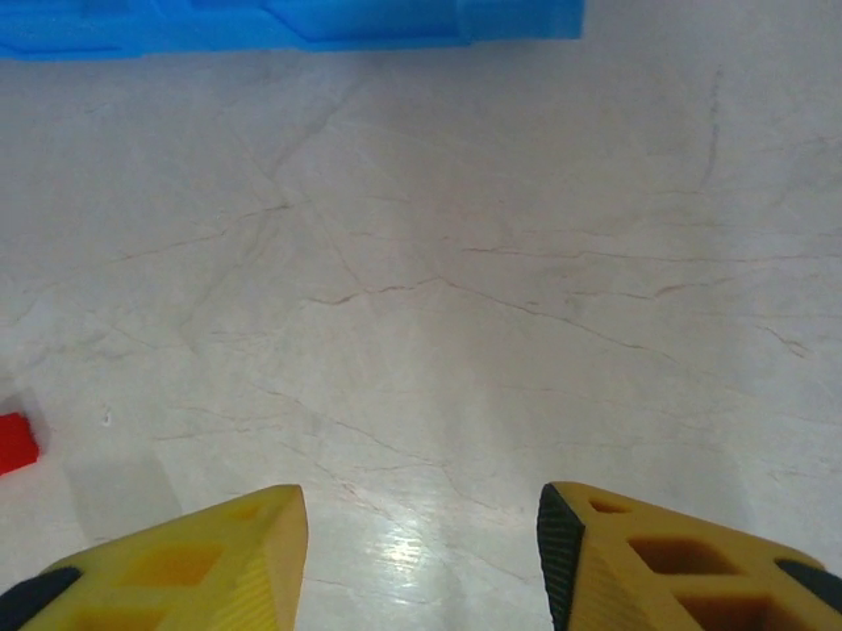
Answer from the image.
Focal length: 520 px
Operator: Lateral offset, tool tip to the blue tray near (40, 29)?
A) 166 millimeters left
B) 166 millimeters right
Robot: A
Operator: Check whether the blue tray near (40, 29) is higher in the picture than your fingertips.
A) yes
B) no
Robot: A
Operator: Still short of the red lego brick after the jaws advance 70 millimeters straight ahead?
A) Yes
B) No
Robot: A
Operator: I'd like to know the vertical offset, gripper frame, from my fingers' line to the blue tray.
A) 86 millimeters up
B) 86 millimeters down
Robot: A
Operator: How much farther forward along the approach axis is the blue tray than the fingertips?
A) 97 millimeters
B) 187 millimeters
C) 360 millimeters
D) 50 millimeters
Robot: B
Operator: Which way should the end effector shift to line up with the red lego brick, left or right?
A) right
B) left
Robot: B
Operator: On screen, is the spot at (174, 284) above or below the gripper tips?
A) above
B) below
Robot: A
